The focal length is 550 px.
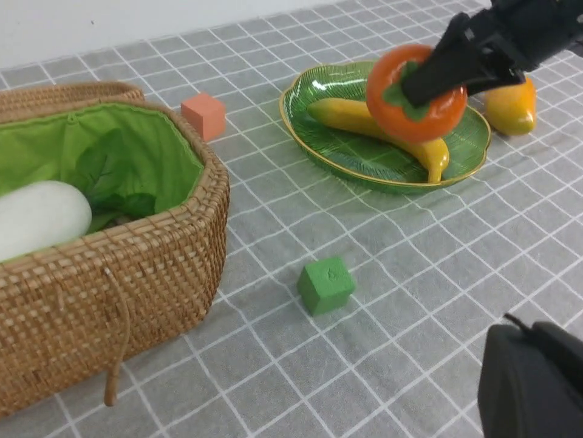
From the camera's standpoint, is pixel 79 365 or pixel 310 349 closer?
pixel 79 365

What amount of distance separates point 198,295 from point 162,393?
0.076m

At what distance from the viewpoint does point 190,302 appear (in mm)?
426

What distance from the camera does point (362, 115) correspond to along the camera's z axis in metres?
0.643

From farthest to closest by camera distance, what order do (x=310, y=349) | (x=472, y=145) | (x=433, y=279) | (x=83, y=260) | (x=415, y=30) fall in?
(x=415, y=30), (x=472, y=145), (x=433, y=279), (x=310, y=349), (x=83, y=260)

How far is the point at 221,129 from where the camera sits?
639 millimetres

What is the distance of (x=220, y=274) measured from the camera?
471mm

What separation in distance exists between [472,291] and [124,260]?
1.059ft

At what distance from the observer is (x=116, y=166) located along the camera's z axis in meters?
0.475

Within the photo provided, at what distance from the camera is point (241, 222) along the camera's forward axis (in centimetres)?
54.3

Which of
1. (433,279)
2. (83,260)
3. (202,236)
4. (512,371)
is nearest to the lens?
(512,371)

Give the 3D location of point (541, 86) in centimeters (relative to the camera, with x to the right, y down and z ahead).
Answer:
(37.4, -19.9, 81.7)

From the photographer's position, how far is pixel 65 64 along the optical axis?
0.710 meters

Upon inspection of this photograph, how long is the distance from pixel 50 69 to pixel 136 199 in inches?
12.44

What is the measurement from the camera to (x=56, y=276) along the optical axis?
33.2cm

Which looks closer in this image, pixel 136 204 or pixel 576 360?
pixel 576 360

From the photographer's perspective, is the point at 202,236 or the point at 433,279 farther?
the point at 433,279

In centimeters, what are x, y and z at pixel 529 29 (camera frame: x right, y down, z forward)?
(17.7, -14.1, 40.7)

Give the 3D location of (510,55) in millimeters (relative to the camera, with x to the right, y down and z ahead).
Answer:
(166, -124, 415)

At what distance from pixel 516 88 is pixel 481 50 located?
31.3cm

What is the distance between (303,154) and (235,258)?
0.584 ft

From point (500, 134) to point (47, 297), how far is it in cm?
58.3

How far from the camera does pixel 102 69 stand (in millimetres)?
711
